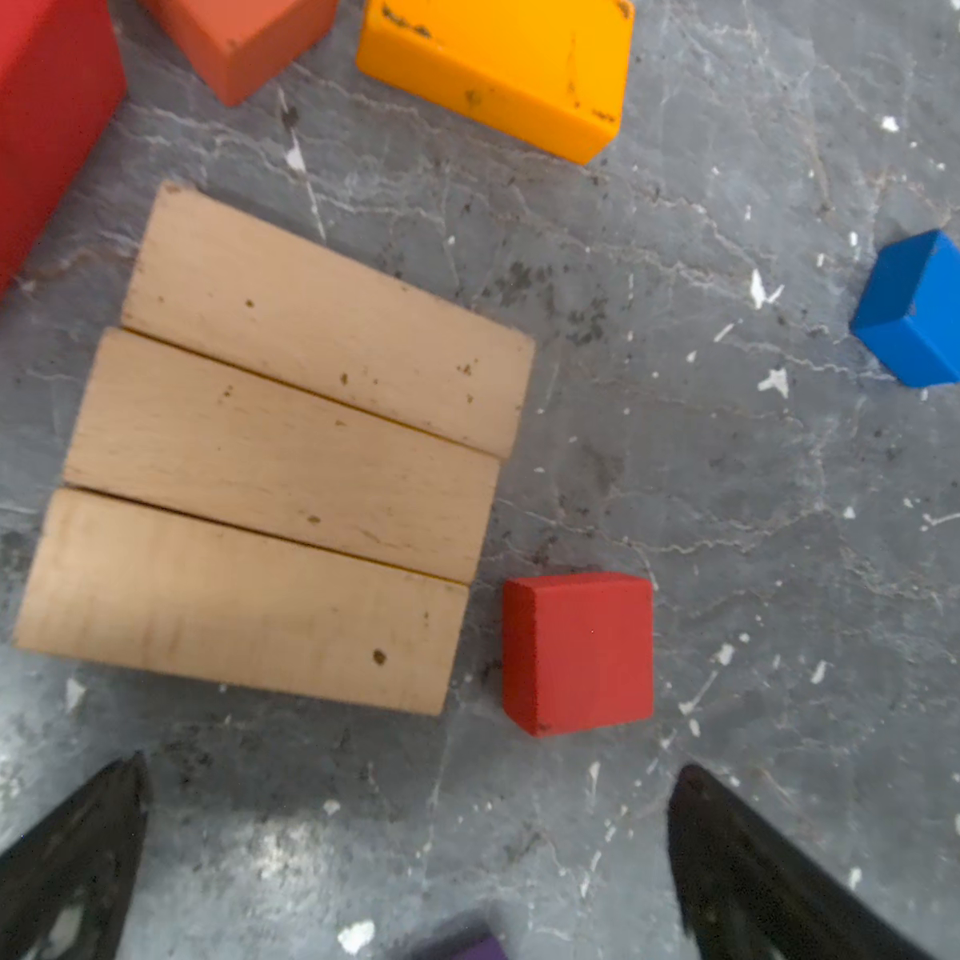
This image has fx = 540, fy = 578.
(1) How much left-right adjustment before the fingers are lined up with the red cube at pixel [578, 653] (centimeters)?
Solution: 4 right
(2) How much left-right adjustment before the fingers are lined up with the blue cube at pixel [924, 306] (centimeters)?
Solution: 15 right
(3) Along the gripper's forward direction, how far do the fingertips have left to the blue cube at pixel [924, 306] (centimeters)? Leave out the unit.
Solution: 9
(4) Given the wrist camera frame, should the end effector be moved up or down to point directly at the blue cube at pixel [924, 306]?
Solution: up
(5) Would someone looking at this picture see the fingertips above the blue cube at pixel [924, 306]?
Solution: no
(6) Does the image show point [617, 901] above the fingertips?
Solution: no
